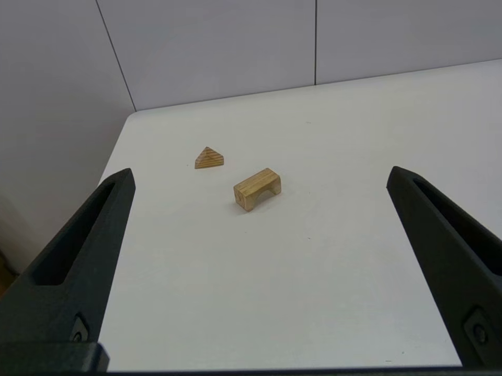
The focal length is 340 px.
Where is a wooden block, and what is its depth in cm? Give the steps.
Pixel: (263, 181)
Edges: (236, 202), (279, 175)
Size in the image = √((279 - 236)² + (202 - 175)²) = 51 px
Real size ≈ 6.8 cm
Depth = focal length · real size / size in the image = 340 · 6.8 / 51 = 45.3 cm
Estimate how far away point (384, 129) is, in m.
0.57
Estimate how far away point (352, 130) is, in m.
0.58
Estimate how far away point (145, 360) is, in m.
0.32
